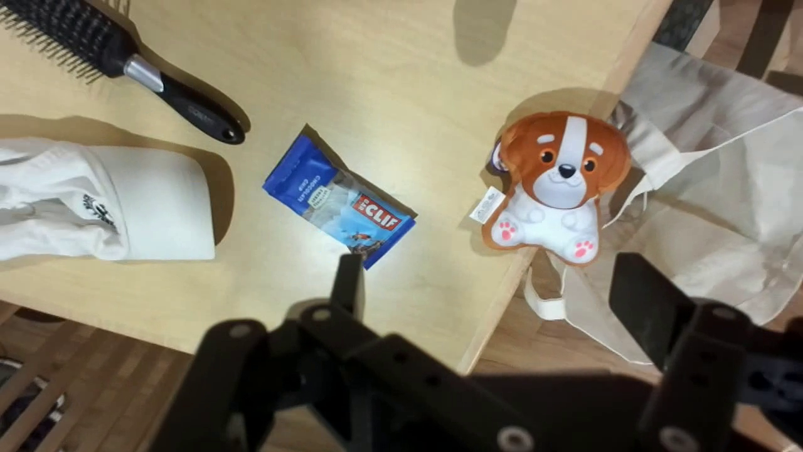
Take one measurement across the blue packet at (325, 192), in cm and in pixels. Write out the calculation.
Actual size ≈ 13.5 cm
Opposite edges: (282, 159), (393, 245)
Size in the image = √((393 − 282)² + (245 − 159)²) = 140 px
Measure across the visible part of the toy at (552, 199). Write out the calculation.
Actual size ≈ 11.5 cm
Opposite edges: (542, 246), (571, 113)
Size in the image = √((571 − 542)² + (246 − 113)²) = 136 px
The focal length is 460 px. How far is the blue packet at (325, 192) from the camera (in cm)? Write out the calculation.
Depth = focal length × actual size / size in the image = 460 × 13.5 / 140 = 44.4 cm
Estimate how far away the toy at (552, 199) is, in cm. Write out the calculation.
Depth = focal length × actual size / size in the image = 460 × 11.5 / 136 = 38.9 cm
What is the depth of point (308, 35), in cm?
39.3
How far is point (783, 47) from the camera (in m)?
0.58
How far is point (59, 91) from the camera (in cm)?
42.4
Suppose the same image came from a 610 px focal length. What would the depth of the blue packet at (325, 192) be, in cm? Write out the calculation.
Depth = focal length × actual size / size in the image = 610 × 13.5 / 140 = 58.8 cm
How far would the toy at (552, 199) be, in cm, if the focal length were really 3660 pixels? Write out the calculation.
Depth = focal length × actual size / size in the image = 3660 × 11.5 / 136 = 309.5 cm
